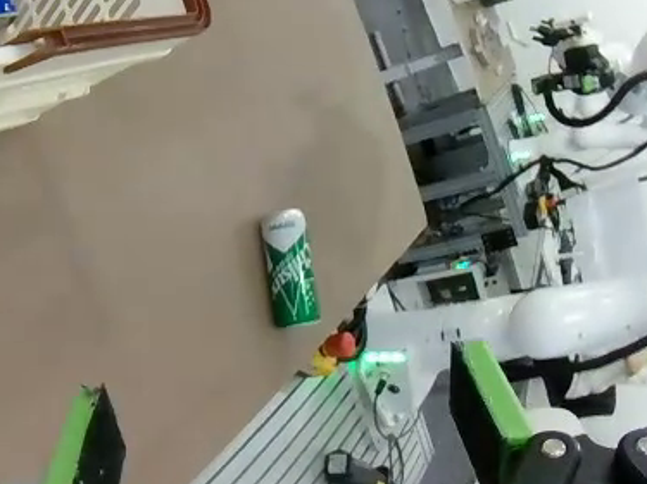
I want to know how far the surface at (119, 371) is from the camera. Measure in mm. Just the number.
519
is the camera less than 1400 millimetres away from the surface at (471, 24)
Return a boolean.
False
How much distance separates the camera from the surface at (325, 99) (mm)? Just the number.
951
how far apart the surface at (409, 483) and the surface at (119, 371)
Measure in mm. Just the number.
866
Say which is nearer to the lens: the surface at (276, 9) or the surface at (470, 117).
surface at (276, 9)
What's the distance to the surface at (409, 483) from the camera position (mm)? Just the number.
1212
